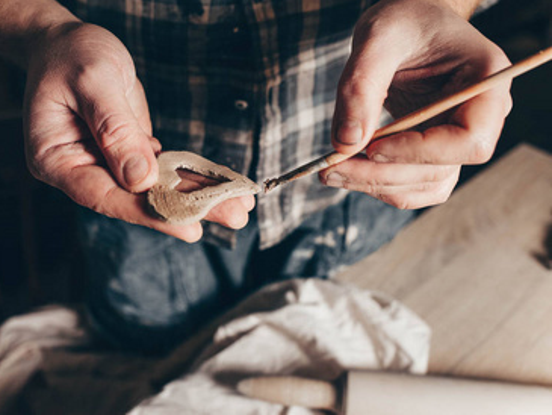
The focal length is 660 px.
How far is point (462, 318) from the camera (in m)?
0.551
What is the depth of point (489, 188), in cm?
67.5
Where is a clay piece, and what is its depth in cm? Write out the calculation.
Location: (194, 199)
Edge pixels: (148, 193), (260, 187)
Size in the image = √((260 − 148)² + (193 − 187)²) = 112 px
Actual size ≈ 8.0 cm
Depth = focal length × actual size ÷ size in the image = 660 × 8.0 ÷ 112 = 47.1 cm
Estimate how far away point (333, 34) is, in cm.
55.3
